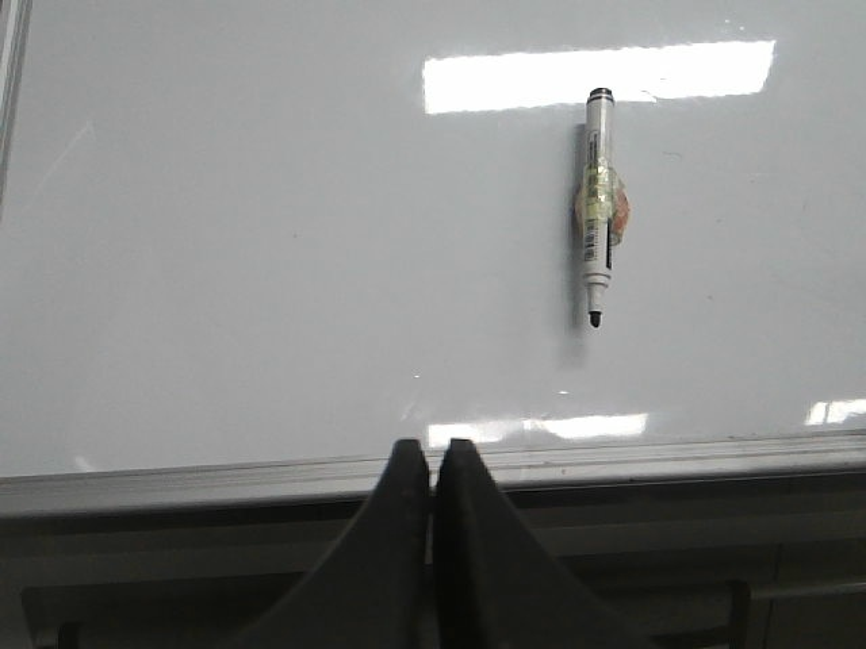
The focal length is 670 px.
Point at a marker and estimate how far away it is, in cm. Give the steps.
Location: (600, 176)
Edges: (578, 207), (614, 207)
Span in pixels = 614 - 578 = 36 px
Physical span ≈ 1.9 cm
Depth = focal length × physical span / span in pixels = 670 × 1.9 / 36 = 35.4 cm
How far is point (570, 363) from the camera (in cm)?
34.8
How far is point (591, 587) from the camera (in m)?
0.40
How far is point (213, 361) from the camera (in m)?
0.34
